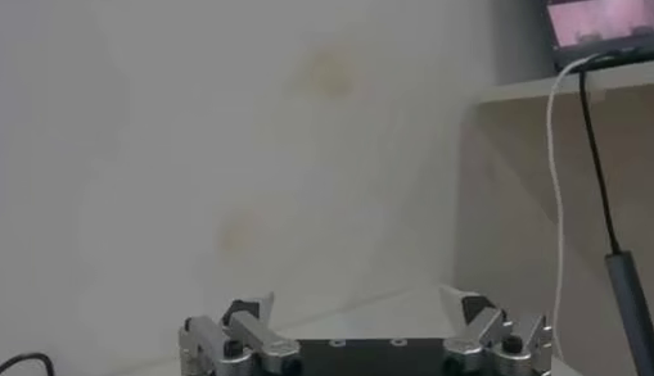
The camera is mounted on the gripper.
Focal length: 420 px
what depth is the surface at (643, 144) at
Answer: Approximately 67.9 centimetres.
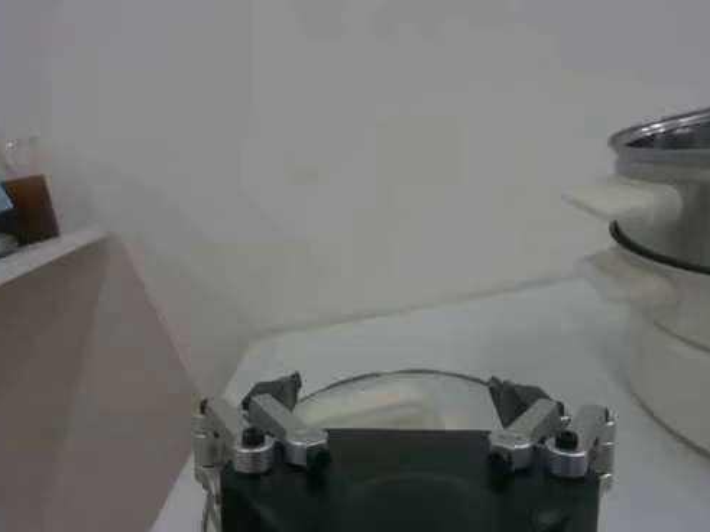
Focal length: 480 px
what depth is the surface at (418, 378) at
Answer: Approximately 50.8 centimetres.
